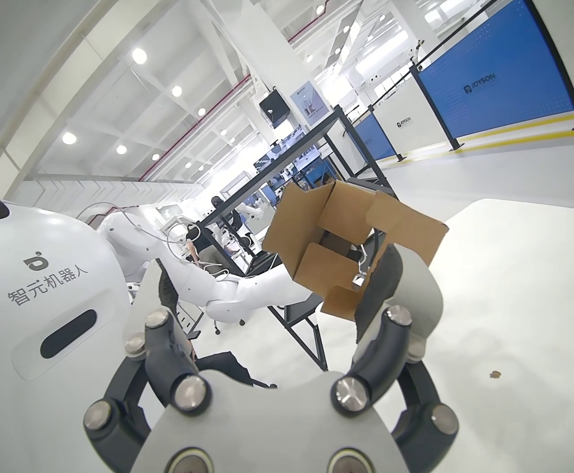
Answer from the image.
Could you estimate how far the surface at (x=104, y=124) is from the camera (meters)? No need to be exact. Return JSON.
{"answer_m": 4.2}

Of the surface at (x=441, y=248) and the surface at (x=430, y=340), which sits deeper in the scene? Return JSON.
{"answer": "surface at (x=441, y=248)"}

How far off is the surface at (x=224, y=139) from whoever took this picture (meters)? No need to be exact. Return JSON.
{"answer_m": 5.9}

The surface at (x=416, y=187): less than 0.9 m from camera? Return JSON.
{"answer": false}

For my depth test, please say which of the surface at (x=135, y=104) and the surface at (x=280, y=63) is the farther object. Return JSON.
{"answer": "surface at (x=135, y=104)"}

